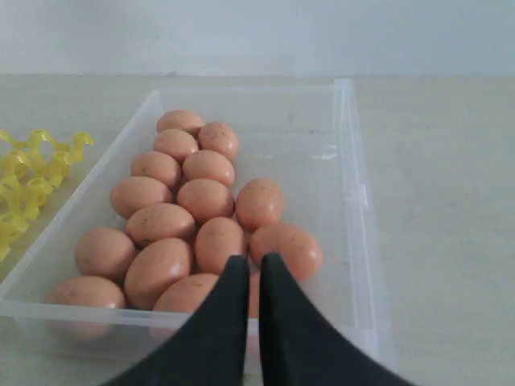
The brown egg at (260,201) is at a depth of 0.339 metres.
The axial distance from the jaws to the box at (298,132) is 0.404 metres.
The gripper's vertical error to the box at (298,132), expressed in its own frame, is 0.055 metres down.
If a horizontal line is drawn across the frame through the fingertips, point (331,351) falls below it.
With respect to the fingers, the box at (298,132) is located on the right.
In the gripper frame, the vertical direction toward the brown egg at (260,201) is down.
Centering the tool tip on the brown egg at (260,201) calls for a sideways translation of 0.007 metres to the right.
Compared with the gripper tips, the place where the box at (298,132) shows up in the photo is higher.
